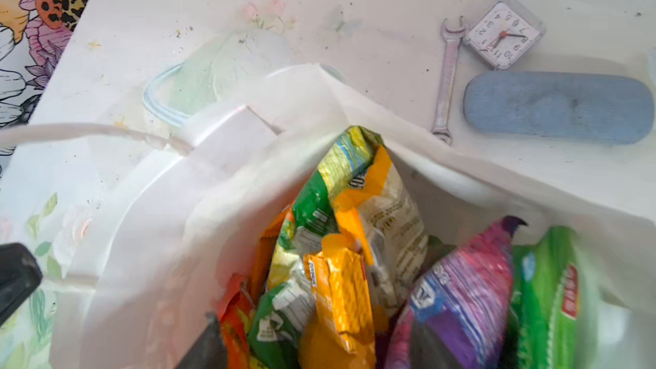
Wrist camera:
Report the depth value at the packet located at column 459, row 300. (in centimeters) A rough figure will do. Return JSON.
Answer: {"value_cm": 15}
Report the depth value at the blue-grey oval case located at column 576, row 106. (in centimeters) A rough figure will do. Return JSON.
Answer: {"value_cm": 32}
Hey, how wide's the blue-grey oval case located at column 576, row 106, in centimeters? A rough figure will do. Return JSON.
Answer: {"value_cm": 6}
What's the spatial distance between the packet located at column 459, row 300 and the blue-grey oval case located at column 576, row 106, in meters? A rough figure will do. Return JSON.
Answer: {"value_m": 0.27}
